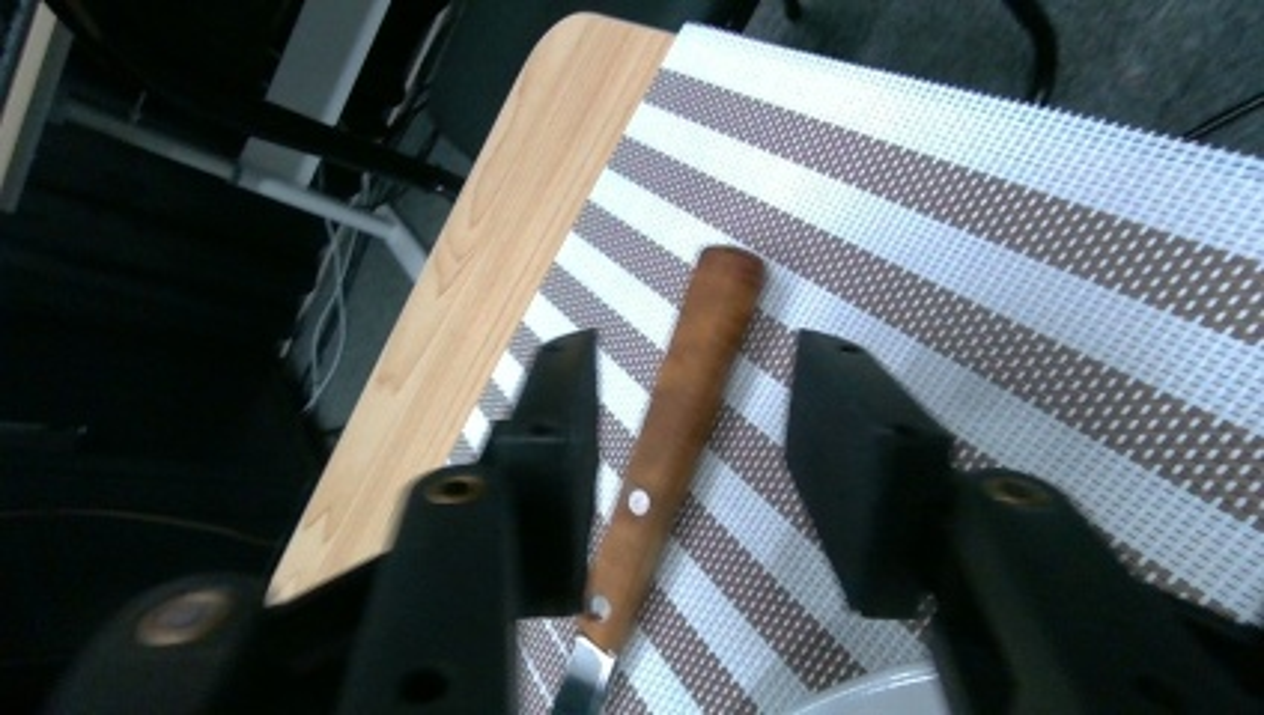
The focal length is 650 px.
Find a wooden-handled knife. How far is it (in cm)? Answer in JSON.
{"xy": [672, 433], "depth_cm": 15.2}
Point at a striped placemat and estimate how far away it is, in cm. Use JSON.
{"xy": [1041, 269], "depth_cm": 11.4}
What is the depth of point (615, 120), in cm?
20.7
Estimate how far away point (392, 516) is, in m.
0.248
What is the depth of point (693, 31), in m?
0.190
